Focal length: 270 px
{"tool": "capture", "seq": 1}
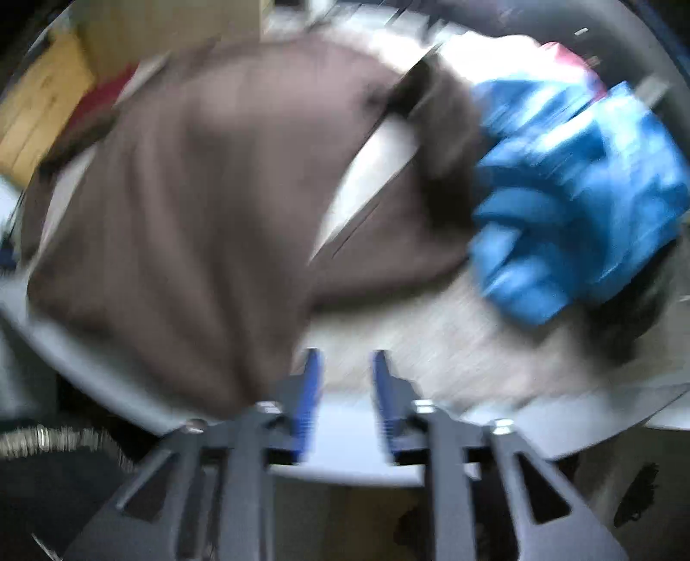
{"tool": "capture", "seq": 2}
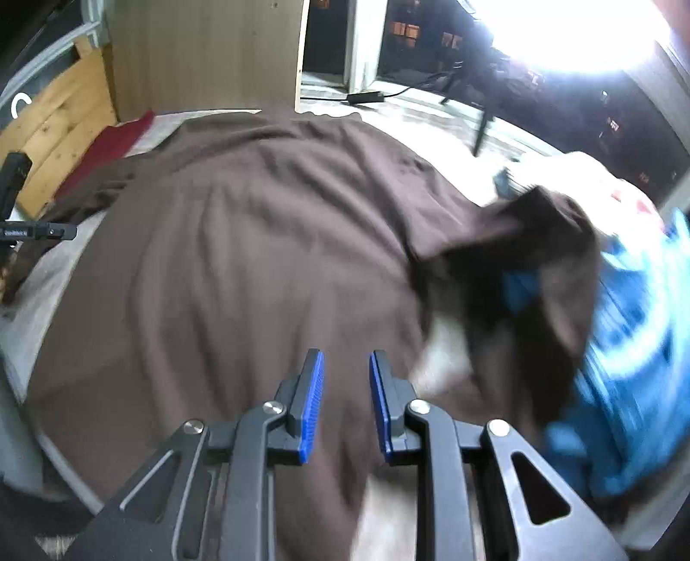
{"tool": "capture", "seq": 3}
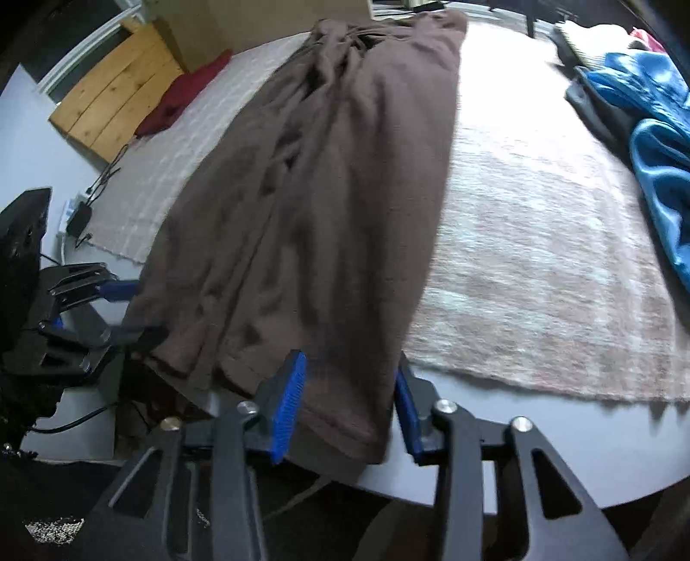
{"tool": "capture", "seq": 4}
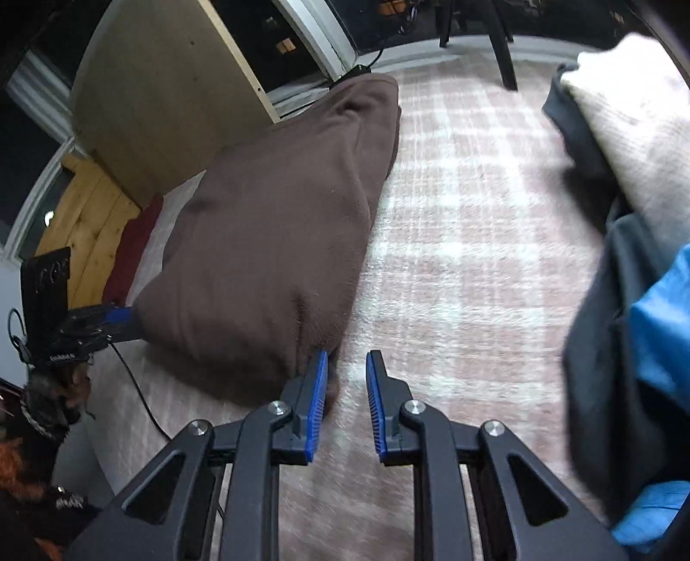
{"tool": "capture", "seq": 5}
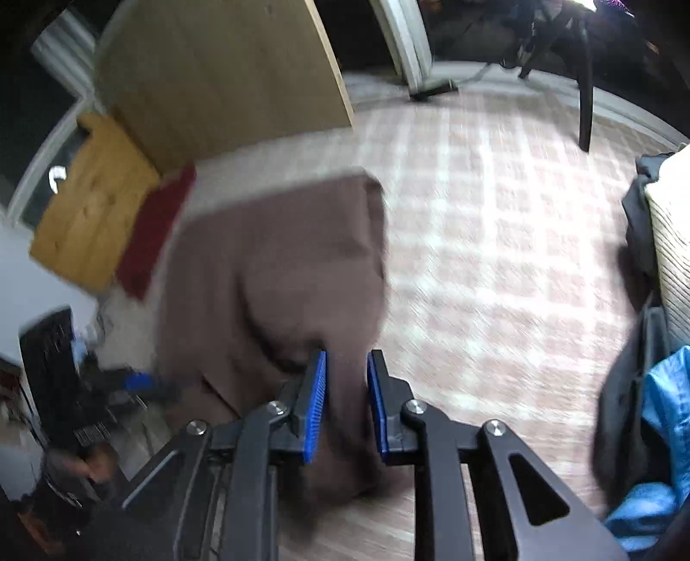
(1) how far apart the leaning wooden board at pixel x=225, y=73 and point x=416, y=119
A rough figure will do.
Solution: About 31 cm, straight-line.
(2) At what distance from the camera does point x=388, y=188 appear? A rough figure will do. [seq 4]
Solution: Around 23 cm.
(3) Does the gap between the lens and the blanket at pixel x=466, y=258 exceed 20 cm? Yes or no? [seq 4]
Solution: no
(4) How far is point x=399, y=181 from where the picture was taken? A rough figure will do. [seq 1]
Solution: The camera is 20 cm from point x=399, y=181.
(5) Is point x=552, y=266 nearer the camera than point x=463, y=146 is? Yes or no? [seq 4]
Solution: yes
